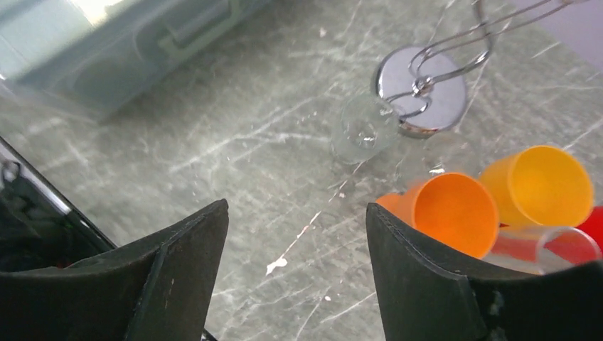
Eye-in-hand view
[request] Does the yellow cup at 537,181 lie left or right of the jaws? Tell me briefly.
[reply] Easy: right.
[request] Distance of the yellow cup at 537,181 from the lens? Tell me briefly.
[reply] 337 mm.
